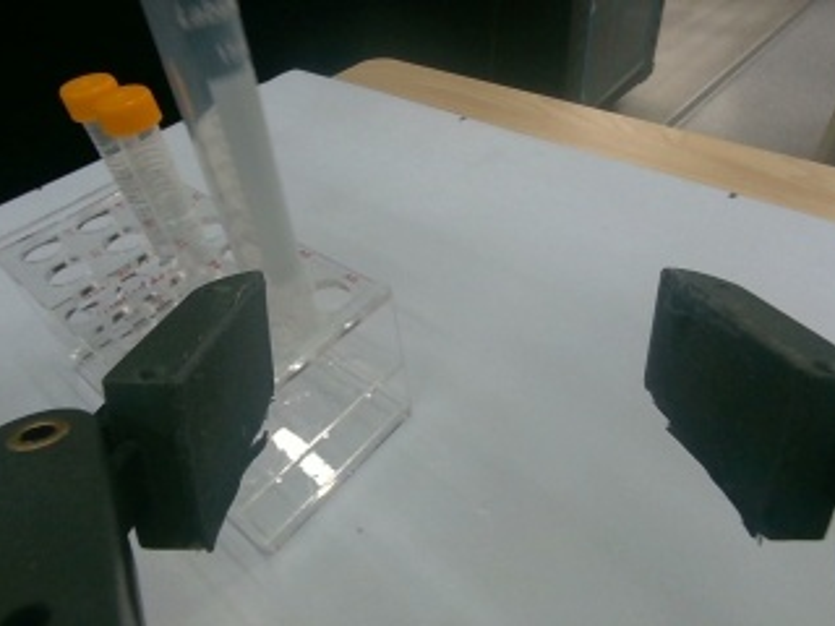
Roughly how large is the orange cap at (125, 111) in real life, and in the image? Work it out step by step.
True size ≈ 2.1 cm
Endpoints: (100, 124), (152, 99)
Apparent size = √((152 - 100)² + (124 - 99)²) = 58 px
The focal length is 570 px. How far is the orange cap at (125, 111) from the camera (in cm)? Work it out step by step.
Depth = focal length · true size / apparent size = 570 · 2.1 / 58 = 20.6 cm
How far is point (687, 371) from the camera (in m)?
0.095
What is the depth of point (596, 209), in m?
0.334
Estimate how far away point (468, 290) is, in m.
0.293
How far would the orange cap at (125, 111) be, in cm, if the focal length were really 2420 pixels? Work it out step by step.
Depth = focal length · true size / apparent size = 2420 · 2.1 / 58 = 87.6 cm
